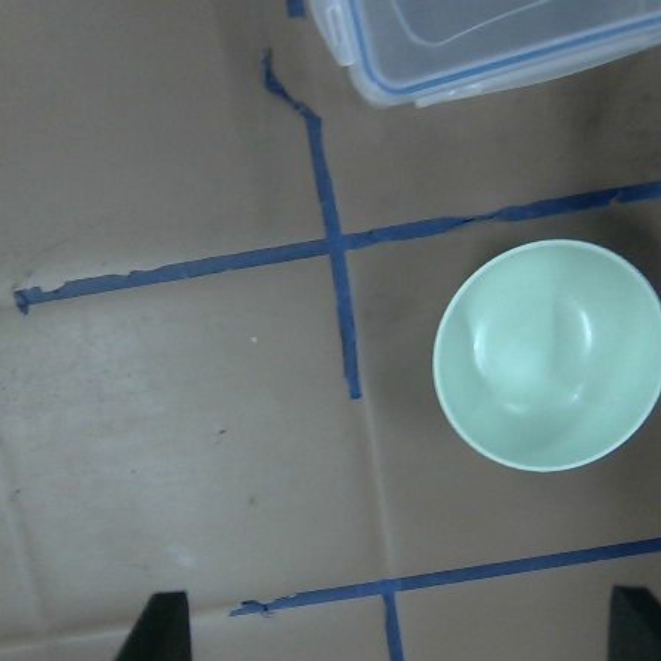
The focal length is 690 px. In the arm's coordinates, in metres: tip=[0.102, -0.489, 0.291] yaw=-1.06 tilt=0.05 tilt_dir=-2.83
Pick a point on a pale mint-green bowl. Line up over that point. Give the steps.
Pale mint-green bowl: at (551, 345)
Going straight down, the gripper lands at: (369, 380)
Offset right in the image: about 0.119 m
Offset up in the image: about 0.023 m
Image right, in the arm's axes = (cos(yaw), sin(yaw)) = (cos(-1.06), sin(-1.06)) = (0.489, -0.872)
Image up, in the arm's axes = (-sin(yaw), cos(yaw)) = (0.872, 0.489)
Move = offset right * image right + offset up * image up = 0.119 * (0.489, -0.872) + 0.023 * (0.872, 0.489) = (0.078, -0.093) m
New position = tip + move = (0.102, -0.489) + (0.078, -0.093) = (0.180, -0.582) m
Length of the move = sqrt(0.078^2 + (-0.093)^2) = 0.121 m
Lined up before the move (within 0.02 m)? 0.121 >= 0.02, so no
